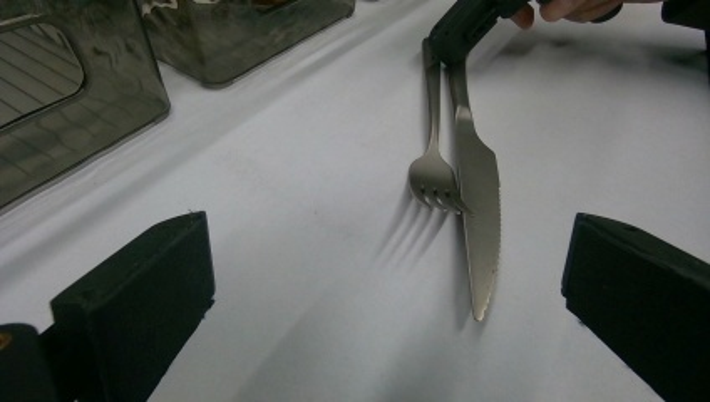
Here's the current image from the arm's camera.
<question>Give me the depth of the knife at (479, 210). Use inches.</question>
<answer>approximately 6.5 inches</answer>
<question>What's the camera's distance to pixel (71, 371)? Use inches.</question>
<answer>approximately 2.0 inches</answer>
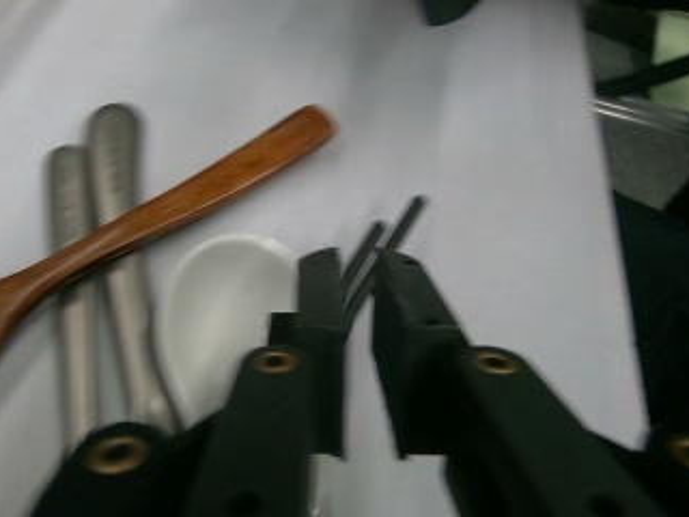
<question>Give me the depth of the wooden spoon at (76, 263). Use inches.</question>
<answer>approximately 4.8 inches</answer>
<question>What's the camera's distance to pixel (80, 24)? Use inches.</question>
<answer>approximately 7.0 inches</answer>
